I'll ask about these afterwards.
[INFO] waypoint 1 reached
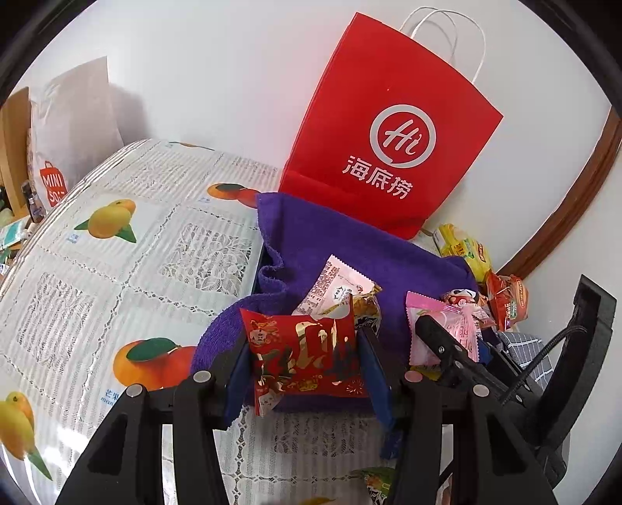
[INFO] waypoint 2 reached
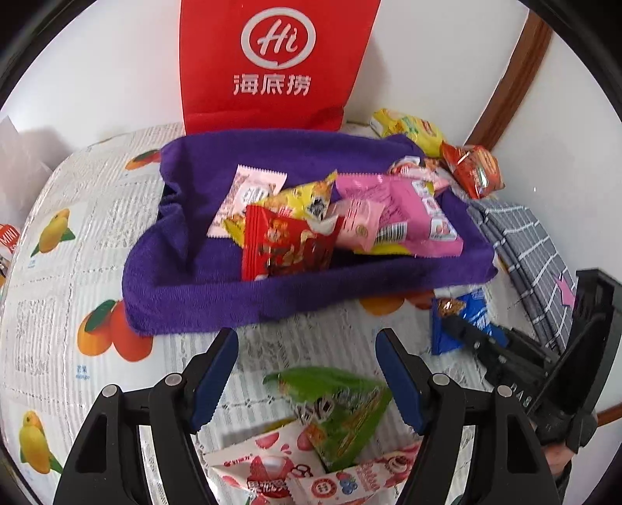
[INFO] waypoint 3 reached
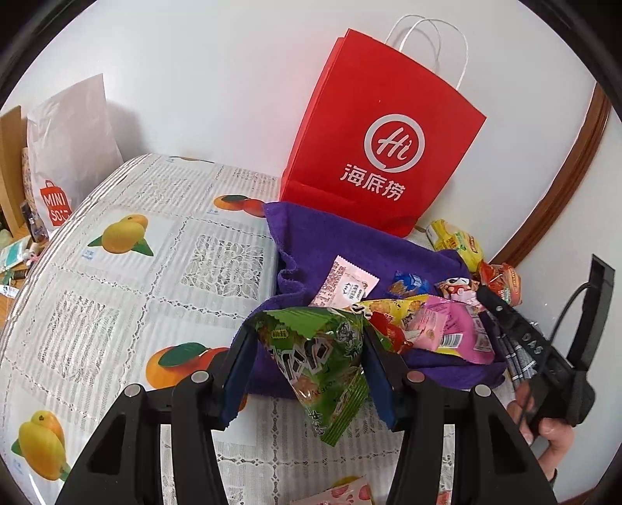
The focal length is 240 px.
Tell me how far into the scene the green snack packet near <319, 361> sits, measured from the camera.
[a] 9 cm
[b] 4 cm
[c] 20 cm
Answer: a
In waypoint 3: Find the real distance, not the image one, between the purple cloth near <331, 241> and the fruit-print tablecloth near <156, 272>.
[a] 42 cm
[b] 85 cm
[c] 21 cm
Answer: c
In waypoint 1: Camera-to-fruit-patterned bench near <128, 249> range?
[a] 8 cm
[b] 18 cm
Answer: b
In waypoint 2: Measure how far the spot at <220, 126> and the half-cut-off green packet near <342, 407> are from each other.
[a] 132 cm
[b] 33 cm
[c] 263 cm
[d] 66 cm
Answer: b
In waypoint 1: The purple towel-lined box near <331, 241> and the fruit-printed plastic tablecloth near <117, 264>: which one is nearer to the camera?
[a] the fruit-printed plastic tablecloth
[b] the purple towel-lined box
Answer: a
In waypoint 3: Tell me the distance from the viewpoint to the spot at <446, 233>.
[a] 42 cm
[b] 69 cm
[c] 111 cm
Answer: a
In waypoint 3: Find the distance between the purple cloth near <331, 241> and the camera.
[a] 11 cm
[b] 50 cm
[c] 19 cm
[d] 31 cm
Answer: d
